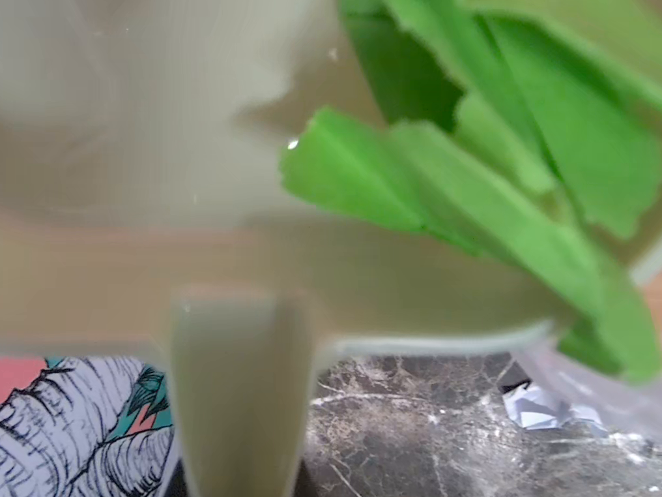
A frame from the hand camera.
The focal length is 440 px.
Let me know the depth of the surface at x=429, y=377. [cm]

38.7

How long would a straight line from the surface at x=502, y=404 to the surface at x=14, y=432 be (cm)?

36.5

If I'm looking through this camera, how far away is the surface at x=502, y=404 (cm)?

37.1

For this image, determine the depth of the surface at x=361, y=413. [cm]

41.3

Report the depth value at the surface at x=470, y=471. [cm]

38.8

